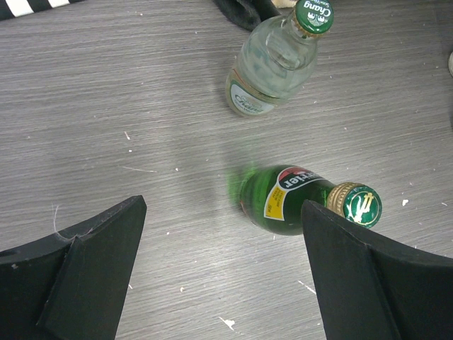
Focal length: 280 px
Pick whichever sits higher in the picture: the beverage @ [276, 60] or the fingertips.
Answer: The beverage @ [276, 60]
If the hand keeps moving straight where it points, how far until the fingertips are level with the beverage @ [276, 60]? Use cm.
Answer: 10.9 cm
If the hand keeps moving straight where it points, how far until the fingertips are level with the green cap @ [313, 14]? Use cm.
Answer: 10.7 cm
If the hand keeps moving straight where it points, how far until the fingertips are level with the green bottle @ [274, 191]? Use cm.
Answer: 4.9 cm
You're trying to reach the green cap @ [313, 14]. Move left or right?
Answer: Right
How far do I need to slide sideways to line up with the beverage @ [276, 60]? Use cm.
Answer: 3.8 cm right
